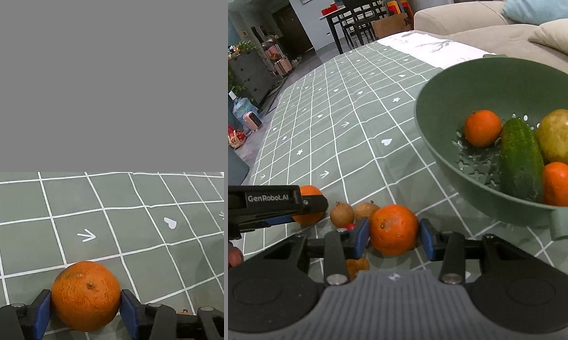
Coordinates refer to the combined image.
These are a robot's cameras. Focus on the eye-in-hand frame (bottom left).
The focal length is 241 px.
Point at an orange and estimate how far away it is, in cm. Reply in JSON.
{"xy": [86, 295], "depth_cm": 13.1}
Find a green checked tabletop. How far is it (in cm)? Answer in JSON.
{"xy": [29, 190], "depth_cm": 21.5}
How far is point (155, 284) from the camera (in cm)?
19.8
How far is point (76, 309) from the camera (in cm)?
13.1
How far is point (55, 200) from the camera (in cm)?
21.7
